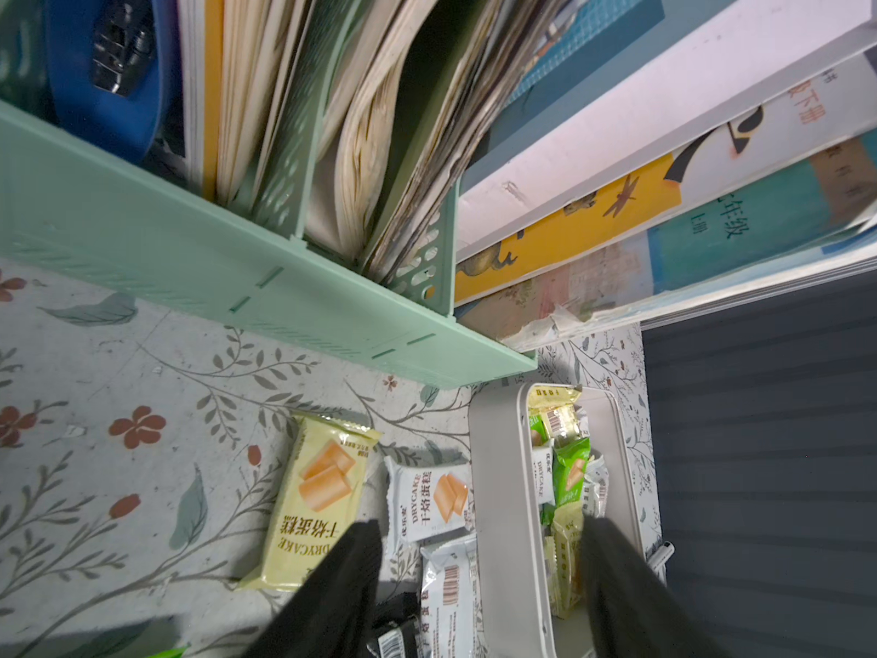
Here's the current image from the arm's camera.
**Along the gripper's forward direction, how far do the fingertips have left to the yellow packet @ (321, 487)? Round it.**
The yellow packet @ (321, 487): 0.08 m.

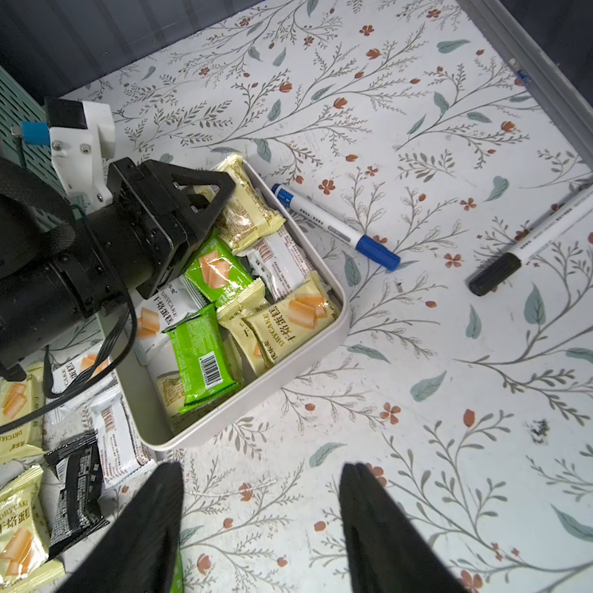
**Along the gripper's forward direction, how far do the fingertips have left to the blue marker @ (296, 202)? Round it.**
The blue marker @ (296, 202): 0.27 m.

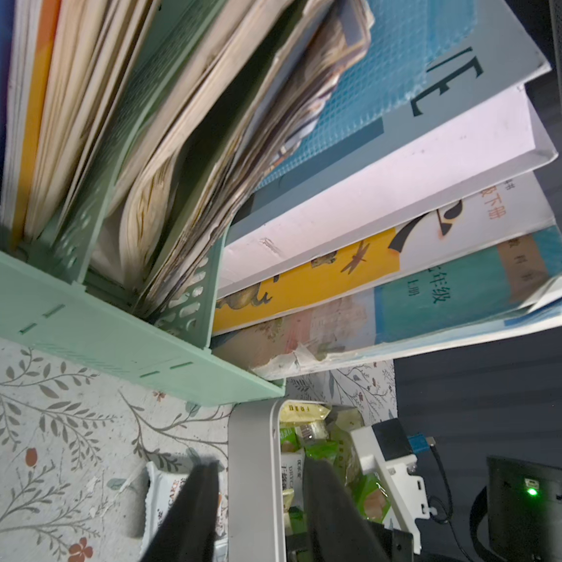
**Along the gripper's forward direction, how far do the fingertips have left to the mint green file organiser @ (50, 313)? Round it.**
The mint green file organiser @ (50, 313): 0.08 m.

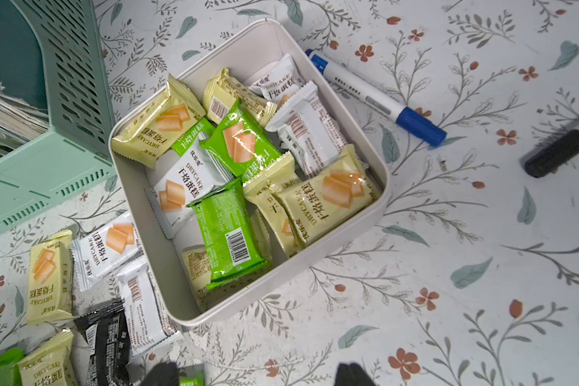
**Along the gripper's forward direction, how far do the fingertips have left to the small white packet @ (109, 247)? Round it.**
The small white packet @ (109, 247): 0.19 m.

